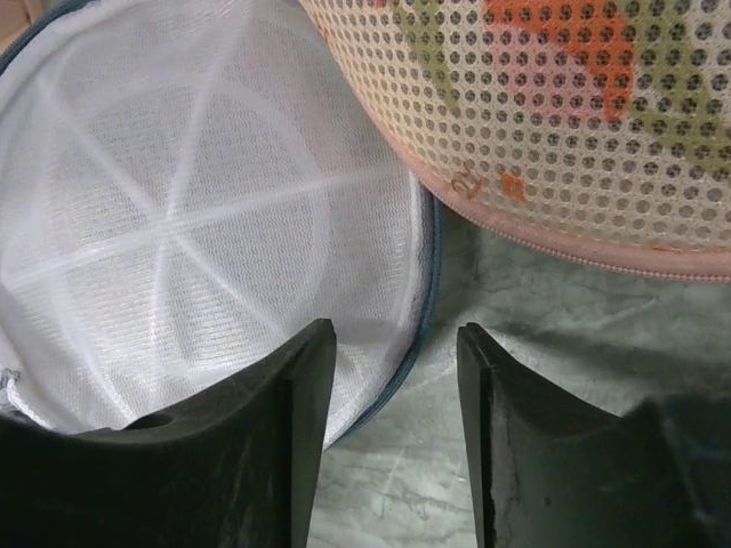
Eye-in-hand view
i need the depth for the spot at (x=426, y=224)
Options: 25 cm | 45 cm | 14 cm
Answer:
14 cm
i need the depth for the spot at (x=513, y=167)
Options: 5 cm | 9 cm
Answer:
9 cm
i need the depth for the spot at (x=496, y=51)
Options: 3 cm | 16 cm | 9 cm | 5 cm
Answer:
9 cm
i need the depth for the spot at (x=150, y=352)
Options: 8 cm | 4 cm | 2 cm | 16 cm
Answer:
16 cm
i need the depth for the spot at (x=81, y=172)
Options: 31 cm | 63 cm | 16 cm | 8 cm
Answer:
16 cm
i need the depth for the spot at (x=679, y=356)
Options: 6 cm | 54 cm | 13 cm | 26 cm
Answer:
13 cm
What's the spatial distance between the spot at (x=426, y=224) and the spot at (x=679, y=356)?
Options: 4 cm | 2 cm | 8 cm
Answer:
8 cm
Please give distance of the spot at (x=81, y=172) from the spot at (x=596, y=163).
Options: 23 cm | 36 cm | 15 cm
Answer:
15 cm
